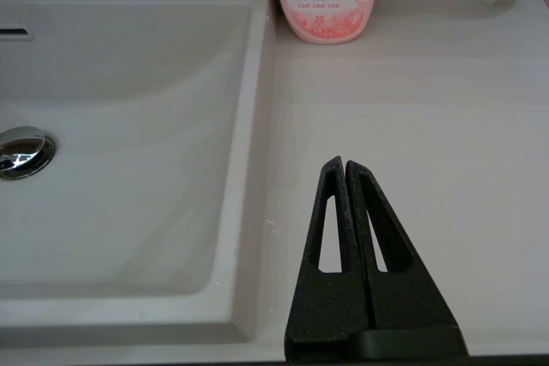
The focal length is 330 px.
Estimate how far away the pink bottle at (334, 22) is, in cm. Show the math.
Physical size ≈ 9.1 cm
Endpoints: (288, 22), (366, 22)
Size in pixels = 366 − 288 = 78 px
Depth = focal length × physical size / size in pixels = 330 × 9.1 / 78 = 38.5 cm
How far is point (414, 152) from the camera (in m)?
0.32
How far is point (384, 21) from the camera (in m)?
0.42
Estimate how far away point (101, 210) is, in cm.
34.1
